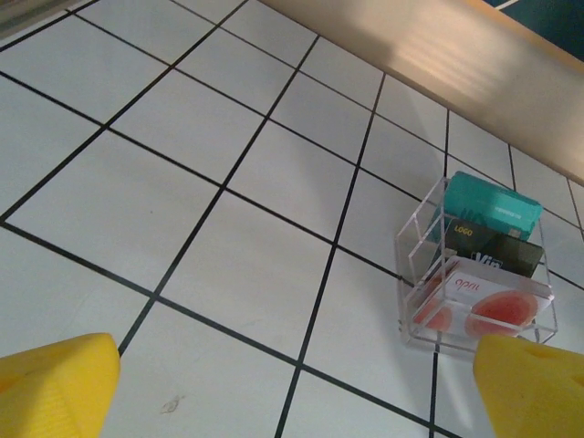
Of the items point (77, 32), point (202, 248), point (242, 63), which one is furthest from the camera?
point (242, 63)

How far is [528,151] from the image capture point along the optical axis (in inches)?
20.62

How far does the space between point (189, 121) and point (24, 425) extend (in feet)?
0.896

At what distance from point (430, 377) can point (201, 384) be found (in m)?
0.161

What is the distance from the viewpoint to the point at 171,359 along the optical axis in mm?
203

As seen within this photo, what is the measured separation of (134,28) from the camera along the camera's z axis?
1.130 feet

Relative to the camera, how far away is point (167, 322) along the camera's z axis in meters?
0.213

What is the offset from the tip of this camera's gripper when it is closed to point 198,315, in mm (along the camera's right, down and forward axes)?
(-58, 24, 128)

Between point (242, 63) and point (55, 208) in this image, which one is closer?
point (55, 208)

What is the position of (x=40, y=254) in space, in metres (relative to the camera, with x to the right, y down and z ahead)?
(-0.145, 0.019, 0.208)

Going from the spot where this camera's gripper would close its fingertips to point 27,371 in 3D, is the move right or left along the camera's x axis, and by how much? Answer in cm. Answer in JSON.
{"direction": "left", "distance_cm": 5.3}

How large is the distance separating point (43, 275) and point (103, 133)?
0.116m

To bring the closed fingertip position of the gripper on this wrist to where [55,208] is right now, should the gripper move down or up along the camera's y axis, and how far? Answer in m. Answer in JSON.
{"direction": "up", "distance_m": 0.042}

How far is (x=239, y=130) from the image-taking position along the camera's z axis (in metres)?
0.322

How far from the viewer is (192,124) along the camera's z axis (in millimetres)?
305

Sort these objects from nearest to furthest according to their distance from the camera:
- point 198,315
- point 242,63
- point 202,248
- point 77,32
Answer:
point 198,315 < point 202,248 < point 77,32 < point 242,63

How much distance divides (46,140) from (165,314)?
150 mm

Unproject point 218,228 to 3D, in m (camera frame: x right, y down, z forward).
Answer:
(-0.051, 0.005, 0.260)

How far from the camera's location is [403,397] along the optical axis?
241 millimetres

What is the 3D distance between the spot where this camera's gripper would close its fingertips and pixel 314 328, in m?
0.157

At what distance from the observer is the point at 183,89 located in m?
0.324

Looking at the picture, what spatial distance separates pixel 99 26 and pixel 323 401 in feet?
1.200

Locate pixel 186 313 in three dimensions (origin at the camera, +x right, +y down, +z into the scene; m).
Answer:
(-0.063, 0.056, 0.220)

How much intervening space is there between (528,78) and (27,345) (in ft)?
1.912

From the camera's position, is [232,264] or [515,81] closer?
[232,264]

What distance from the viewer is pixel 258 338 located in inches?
8.97

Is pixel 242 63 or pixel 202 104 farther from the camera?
pixel 242 63
